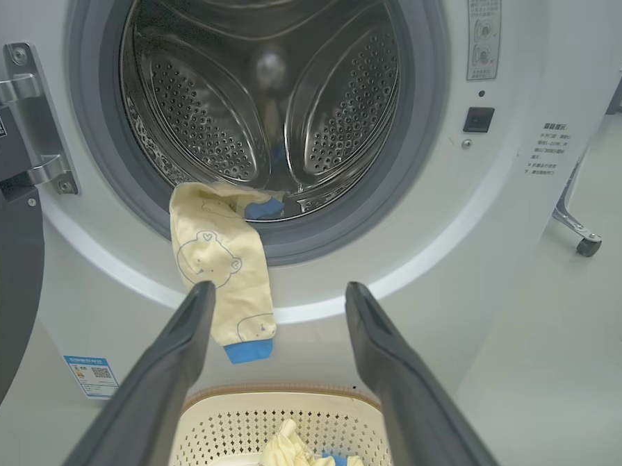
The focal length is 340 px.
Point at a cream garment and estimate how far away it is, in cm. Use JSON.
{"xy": [216, 242], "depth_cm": 37.6}
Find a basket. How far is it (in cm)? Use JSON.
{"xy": [228, 422], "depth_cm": 46.2}
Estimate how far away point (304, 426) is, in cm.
46.7
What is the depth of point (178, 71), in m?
0.585
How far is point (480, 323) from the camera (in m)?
0.416
